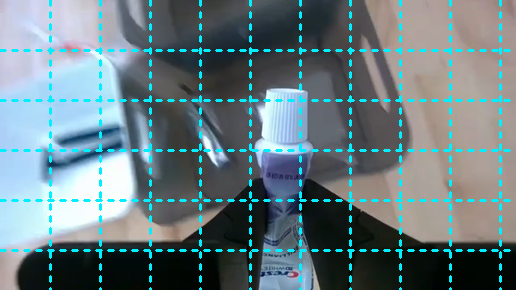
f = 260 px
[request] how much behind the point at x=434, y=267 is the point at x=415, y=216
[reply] My estimate is 18.7 cm.
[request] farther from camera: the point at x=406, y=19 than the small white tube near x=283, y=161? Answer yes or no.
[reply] Yes.
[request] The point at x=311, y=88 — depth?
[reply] It's 25.1 cm away.
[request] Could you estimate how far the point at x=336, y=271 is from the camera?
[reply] 6.9 cm or so.
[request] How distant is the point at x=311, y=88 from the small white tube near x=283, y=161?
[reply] About 18.1 cm.
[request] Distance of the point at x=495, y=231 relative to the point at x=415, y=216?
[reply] Roughly 5.9 cm.
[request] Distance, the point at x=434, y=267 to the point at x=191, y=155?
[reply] About 25.3 cm.
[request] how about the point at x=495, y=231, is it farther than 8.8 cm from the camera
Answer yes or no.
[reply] Yes.
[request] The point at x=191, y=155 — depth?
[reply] It's about 27.0 cm away.
